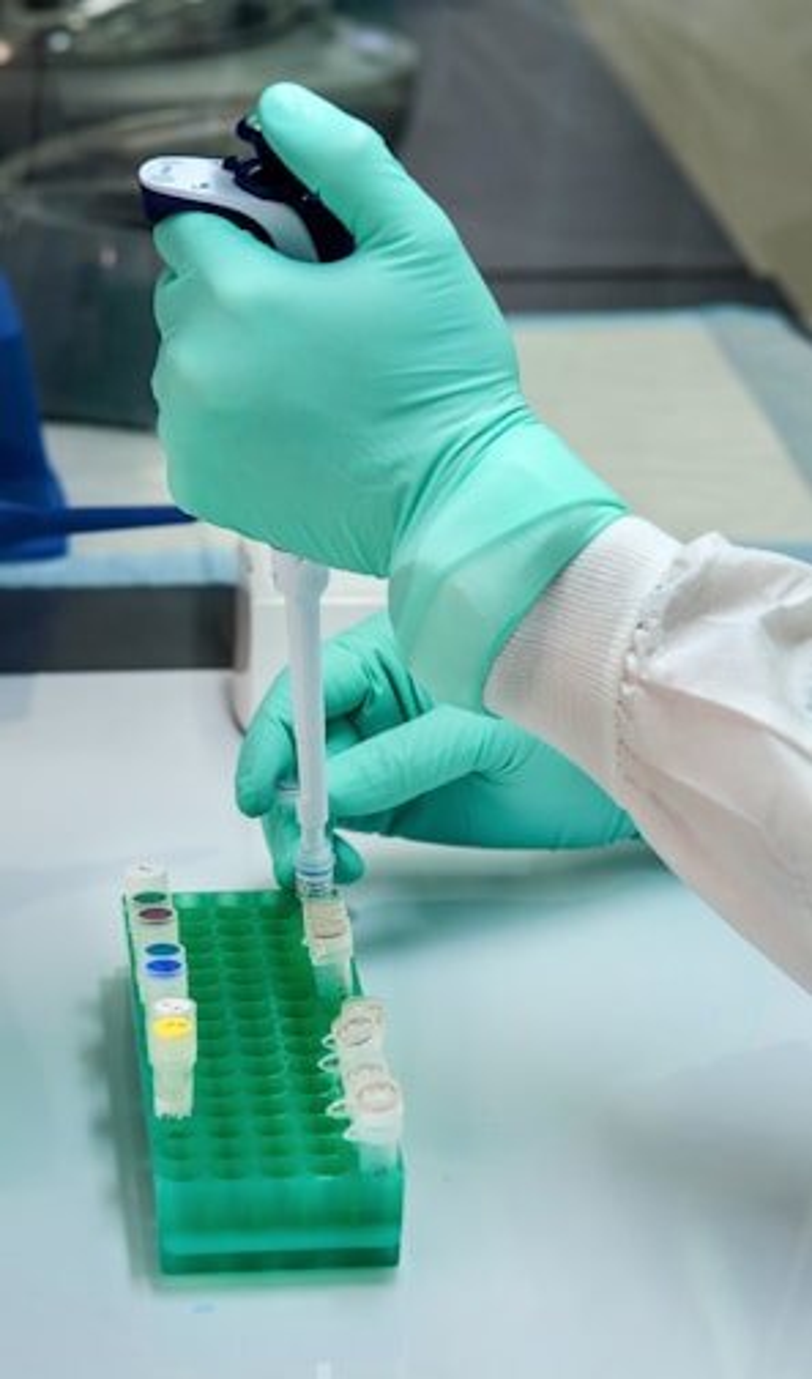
Depth reading at the microcentrifuge tube located at (173, 1060)?
0.992 m from the camera.
What is the distance between the green nitrile glove located at (367, 403) and the green tube rack located at (261, 1109), measured point to point?
About 0.214 m apart.
what's the real distance the micropipette located at (307, 718) to the microcentrifuge tube located at (173, 1060)
0.139 m or so.
please estimate depth for the micropipette located at (307, 718)
Approximately 1.080 m.
i need the depth for point (83, 917)
Depth: 1.169 m.
Given 0.4 m, is the green tube rack located at (261, 1109) nearer the camera than that? Reply YES or NO.
NO
